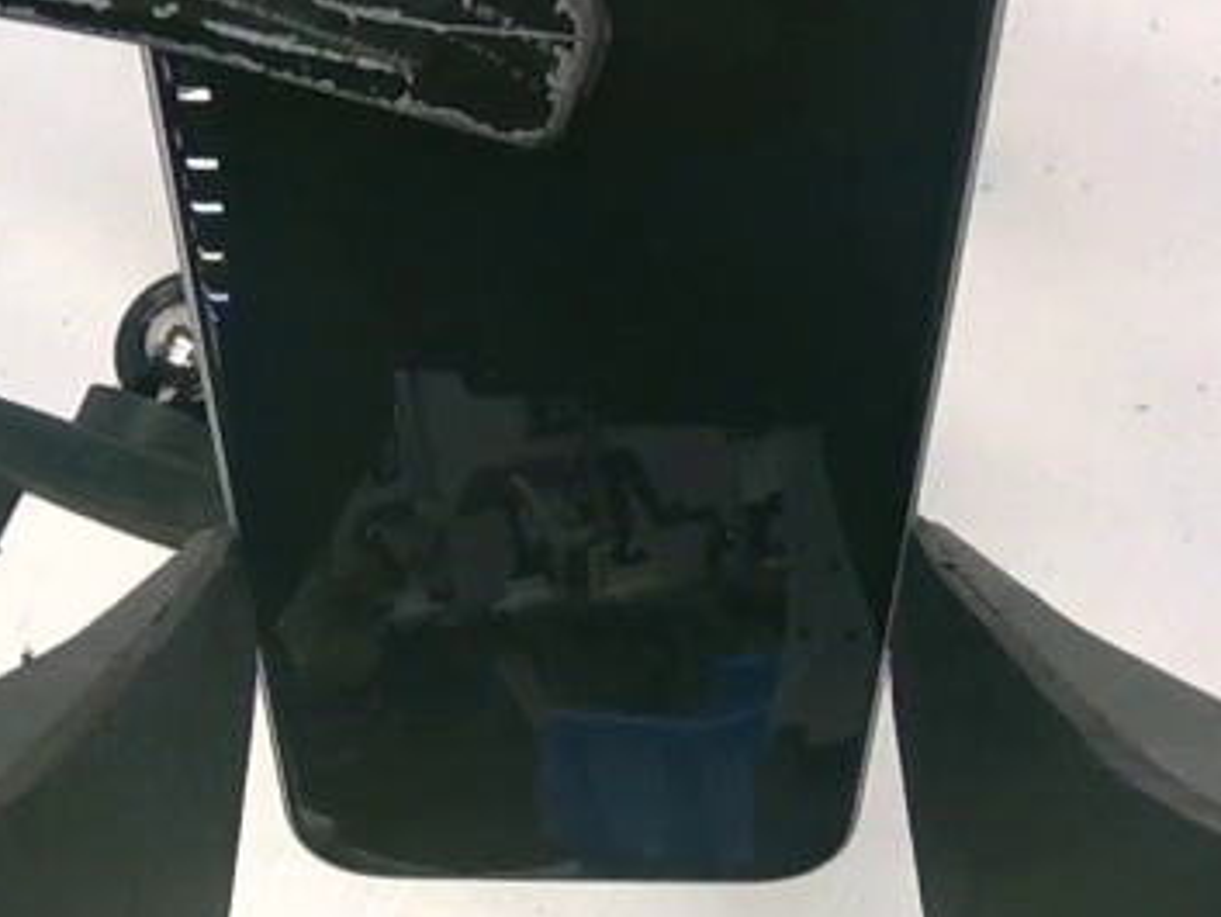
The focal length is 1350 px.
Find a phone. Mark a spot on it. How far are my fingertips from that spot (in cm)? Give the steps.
Where the fingertips would meet: pixel (579, 555), depth: about 14.9 cm
Phone: pixel (568, 413), depth: about 12.7 cm
Ahead = object depth - fingertip depth = 12.7 - 14.9 = -2.2 cm
Right of the fingertips: about -0.1 cm
Down from the fingertips: about -1.6 cm
Total distance = sqrt(ahead^2 + right^2 + down^2) = sqrt((-2.2)^2 + (-0.1)^2 + (-1.6)^2) = 2.7 cm
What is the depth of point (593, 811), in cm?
15.3
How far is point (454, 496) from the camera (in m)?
0.132
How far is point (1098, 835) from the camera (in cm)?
8.3
